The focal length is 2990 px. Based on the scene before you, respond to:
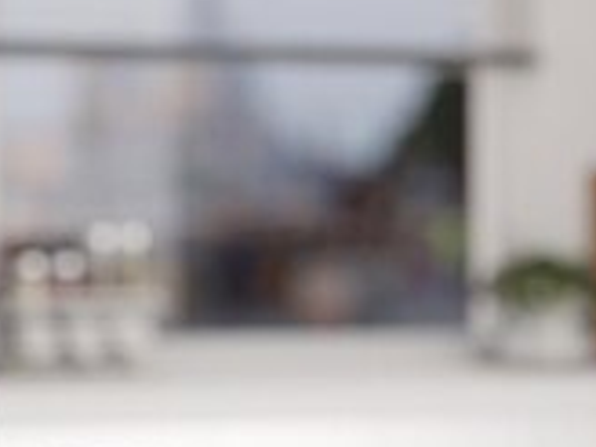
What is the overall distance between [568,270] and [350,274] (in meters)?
0.47

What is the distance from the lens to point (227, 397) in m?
5.21

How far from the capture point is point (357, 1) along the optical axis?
6.01 m

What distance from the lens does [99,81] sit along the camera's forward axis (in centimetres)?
586

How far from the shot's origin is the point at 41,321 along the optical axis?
18.0ft

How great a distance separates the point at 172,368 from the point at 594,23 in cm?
115

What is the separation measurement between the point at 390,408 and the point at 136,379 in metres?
0.46

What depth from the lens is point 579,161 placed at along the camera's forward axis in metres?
6.10

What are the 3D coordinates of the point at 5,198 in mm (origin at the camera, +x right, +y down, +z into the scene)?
(-564, -49, 5756)

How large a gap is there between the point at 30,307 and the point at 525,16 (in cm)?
127

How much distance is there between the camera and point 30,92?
5.78 meters

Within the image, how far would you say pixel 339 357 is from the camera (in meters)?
5.95

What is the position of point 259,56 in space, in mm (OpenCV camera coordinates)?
(-75, -330, 5899)

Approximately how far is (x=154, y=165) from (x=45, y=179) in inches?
9.4

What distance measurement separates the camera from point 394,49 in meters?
6.02

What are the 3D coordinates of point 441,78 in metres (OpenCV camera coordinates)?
(0.29, -0.30, 6.12)

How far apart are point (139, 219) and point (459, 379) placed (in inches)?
31.9

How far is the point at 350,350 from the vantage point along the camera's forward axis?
19.6ft
